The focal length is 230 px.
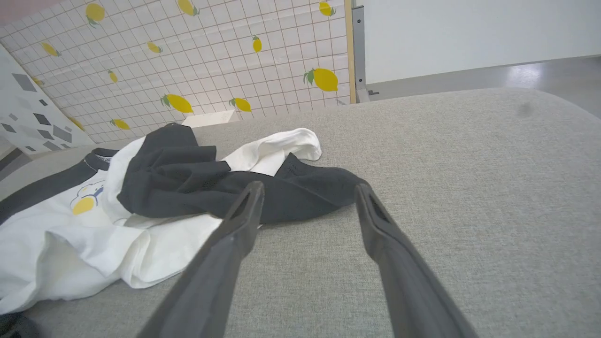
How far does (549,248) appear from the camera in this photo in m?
0.16

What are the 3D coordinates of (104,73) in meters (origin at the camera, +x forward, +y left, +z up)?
(0.860, 0.755, 0.361)

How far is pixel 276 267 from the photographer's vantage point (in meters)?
0.19

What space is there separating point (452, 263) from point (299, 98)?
31.38 inches

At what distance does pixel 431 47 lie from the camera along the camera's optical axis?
89.4 centimetres

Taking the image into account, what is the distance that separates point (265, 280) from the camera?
0.596 ft

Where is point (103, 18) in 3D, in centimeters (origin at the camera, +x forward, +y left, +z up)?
(72.3, 65.0, 49.1)

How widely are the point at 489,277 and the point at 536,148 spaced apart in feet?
0.56

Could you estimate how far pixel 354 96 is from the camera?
85.8 centimetres

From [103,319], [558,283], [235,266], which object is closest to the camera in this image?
[235,266]

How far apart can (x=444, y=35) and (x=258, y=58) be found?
0.70m

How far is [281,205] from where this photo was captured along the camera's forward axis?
20.9cm

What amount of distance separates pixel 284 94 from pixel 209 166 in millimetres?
697

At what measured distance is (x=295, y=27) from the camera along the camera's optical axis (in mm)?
716

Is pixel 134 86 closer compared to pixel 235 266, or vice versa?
pixel 235 266

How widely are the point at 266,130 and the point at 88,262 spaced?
251 millimetres

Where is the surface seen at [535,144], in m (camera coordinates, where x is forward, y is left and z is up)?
(0.240, -0.250, 0.025)

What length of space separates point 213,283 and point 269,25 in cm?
81.1

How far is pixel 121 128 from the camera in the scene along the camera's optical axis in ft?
3.43

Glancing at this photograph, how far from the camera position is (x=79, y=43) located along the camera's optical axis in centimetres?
78.3

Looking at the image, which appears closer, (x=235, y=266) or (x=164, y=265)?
(x=235, y=266)

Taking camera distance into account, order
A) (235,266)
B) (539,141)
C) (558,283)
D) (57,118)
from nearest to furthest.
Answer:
(235,266), (558,283), (539,141), (57,118)

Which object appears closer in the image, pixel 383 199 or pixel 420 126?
pixel 383 199
